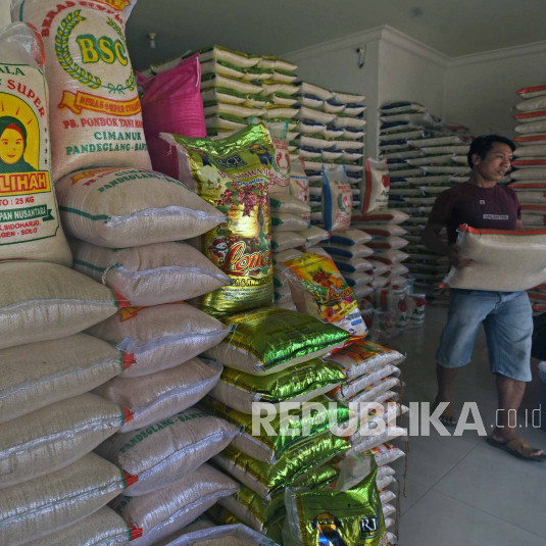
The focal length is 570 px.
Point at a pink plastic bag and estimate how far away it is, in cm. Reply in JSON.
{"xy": [171, 111], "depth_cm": 212.1}
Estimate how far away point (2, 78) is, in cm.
146.1
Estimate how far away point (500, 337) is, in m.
2.73
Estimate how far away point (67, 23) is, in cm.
168.8
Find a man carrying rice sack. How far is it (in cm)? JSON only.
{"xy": [483, 303], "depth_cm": 269.8}
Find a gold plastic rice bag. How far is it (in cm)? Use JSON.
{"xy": [245, 210], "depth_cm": 185.4}
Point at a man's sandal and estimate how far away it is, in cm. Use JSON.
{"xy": [518, 449], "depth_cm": 257.9}
